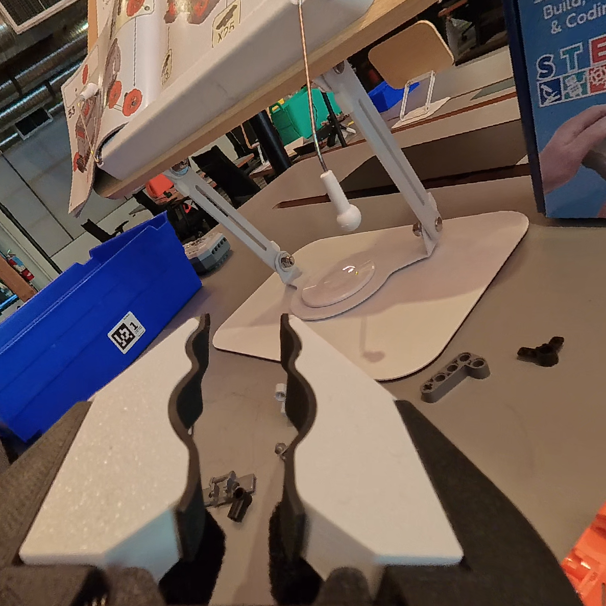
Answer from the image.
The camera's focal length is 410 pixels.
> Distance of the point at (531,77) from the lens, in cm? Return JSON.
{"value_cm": 25.4}
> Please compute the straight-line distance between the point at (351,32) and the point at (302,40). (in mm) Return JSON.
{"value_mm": 22}
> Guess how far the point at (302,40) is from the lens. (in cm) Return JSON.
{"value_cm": 18.0}
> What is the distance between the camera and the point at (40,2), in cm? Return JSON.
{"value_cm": 359.1}
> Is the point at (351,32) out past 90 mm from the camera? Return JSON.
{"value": true}
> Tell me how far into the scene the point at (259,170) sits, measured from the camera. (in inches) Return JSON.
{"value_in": 125.0}
